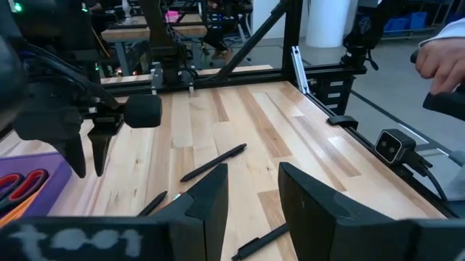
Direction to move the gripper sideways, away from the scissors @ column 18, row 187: right.
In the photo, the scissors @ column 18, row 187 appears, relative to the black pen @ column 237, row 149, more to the left.
